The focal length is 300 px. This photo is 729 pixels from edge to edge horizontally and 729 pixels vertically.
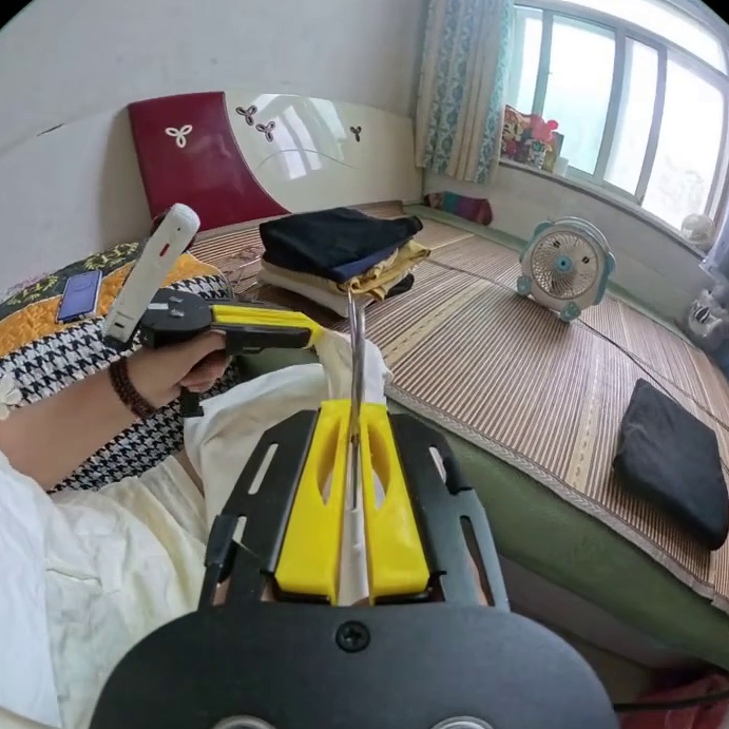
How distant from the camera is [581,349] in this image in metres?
0.751

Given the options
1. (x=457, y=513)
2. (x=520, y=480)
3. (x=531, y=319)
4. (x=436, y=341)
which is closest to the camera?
(x=457, y=513)

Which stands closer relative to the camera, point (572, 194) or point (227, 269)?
point (227, 269)

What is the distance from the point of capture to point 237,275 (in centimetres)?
88.8

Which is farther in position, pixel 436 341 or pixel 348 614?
pixel 436 341

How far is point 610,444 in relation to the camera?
1.560 feet

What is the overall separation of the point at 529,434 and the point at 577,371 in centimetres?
32.2

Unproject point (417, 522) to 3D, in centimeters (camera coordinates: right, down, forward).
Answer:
(1.4, 4.0, 6.7)

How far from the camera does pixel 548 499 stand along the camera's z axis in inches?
15.82

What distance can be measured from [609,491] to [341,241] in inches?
29.99

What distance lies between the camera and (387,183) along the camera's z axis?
5.613ft

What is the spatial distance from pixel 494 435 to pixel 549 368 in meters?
0.305

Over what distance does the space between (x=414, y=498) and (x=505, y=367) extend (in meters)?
0.647

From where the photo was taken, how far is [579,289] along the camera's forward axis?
822 mm

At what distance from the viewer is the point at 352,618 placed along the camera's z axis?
41 millimetres

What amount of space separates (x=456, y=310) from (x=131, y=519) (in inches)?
33.09

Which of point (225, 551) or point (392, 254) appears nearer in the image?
point (225, 551)

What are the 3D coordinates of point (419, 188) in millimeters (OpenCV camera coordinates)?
(392, -1296, 1973)

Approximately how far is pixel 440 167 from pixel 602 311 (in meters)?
1.437

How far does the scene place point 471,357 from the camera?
65.7cm

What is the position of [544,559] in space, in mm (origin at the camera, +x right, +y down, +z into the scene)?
(320, 325, 381)

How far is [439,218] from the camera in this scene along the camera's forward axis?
5.894 ft

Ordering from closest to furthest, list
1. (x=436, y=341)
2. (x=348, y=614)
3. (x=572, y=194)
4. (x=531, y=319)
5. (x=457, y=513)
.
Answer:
(x=348, y=614) → (x=457, y=513) → (x=436, y=341) → (x=531, y=319) → (x=572, y=194)
